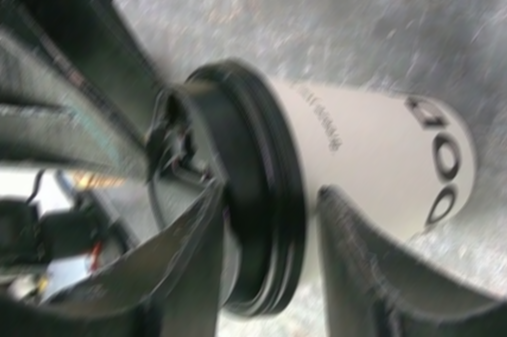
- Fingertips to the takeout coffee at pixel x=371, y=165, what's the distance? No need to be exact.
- 0.04 metres.
